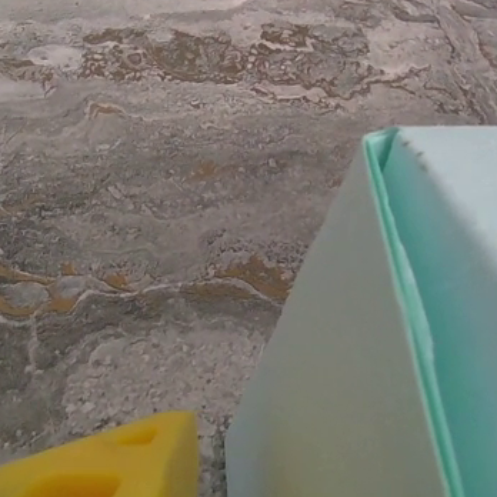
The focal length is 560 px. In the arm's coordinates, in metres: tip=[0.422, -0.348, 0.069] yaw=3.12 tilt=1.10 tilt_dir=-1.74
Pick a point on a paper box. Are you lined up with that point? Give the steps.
Paper box: pixel (494, 316)
Going straight down, the gripper lands at: (280, 441)
Error right in the picture ≈ 0.011 m
Error up in the picture ≈ 0.001 m
Picture right, in the arm's axes = (cos(yaw), sin(yaw)) = (cos(3.12), sin(3.12)) = (-1.000, 0.022)
Picture up, in the arm's axes = (-sin(yaw), cos(yaw)) = (-0.022, -1.000)
Move = error right × picture right + error up × picture up = 0.011 × (-1.000, 0.022) + 0.001 × (-0.022, -1.000) = (-0.011, -0.001) m
Target = tip + move = (0.422, -0.348) + (-0.011, -0.001) = (0.411, -0.349) m
Distance to move = √((-0.011)² + (-0.001)²) = 0.011 m
Lined up (within 0.02 m)? 0.011 < 0.02, so yes
